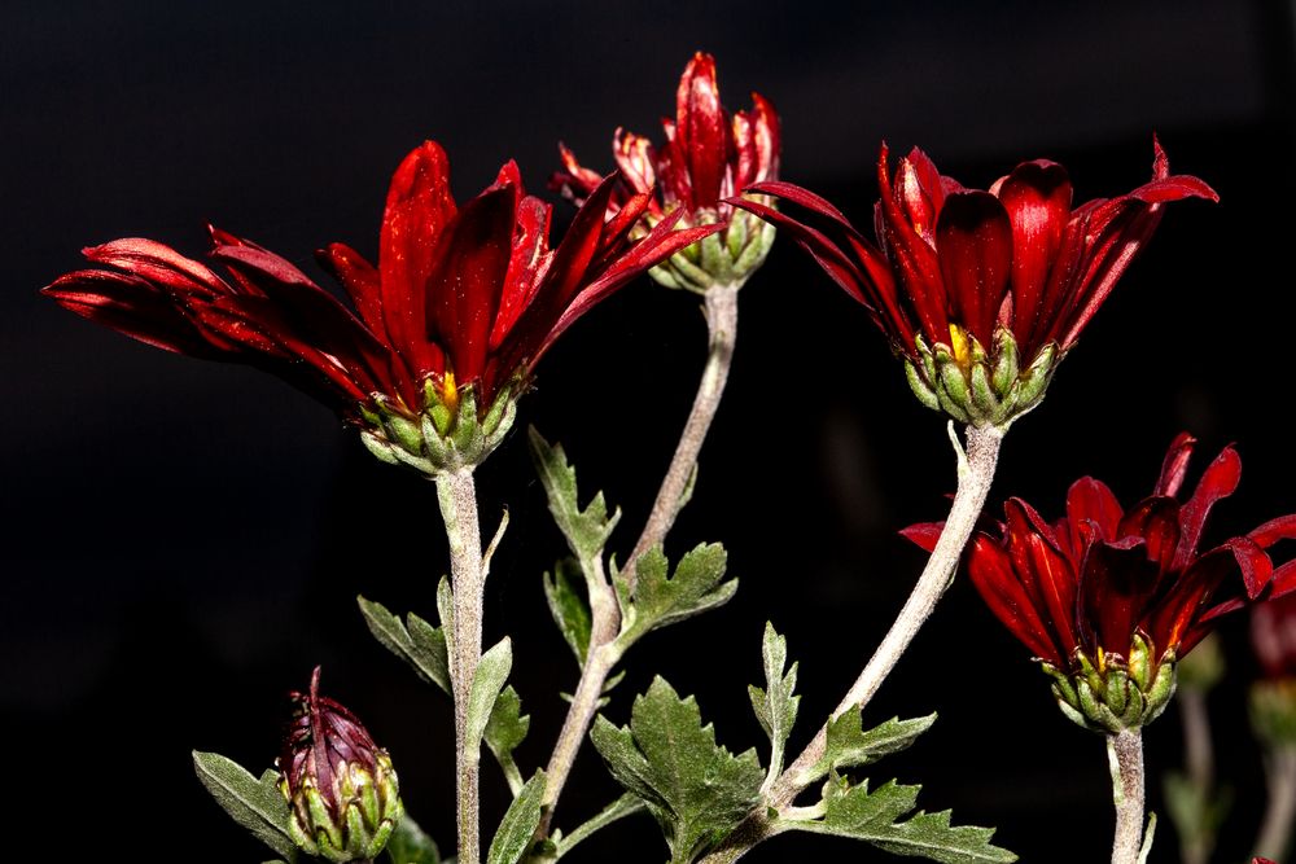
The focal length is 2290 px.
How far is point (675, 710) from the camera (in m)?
0.17
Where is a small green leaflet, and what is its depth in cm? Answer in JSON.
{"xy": [775, 698], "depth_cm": 18.1}
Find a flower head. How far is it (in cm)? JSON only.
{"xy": [407, 307], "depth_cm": 17.5}
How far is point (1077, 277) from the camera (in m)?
0.18
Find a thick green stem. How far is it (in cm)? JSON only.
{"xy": [646, 542], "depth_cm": 20.9}
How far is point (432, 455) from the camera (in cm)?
18.2
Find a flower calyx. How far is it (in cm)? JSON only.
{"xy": [438, 426], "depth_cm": 18.1}
